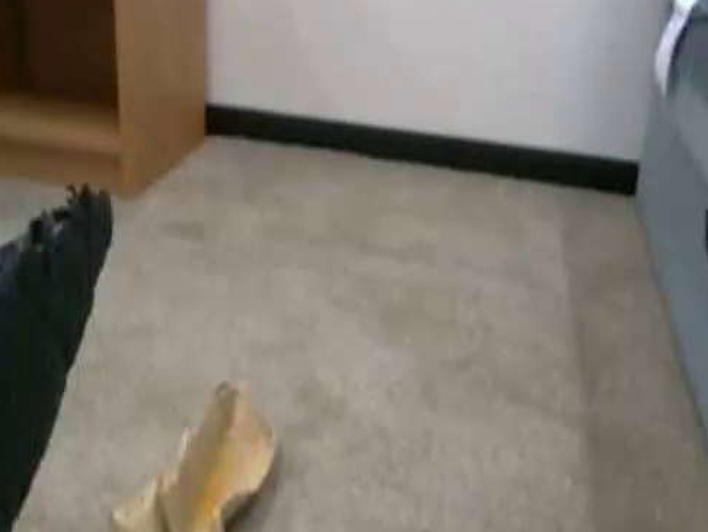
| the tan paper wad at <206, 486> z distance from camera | 58 cm. |
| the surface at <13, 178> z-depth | 117 cm. |
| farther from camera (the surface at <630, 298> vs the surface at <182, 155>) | The surface at <182, 155>. |
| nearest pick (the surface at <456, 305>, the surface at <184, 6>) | The surface at <456, 305>. |
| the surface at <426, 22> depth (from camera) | 130 cm. |
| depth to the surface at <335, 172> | 131 cm. |
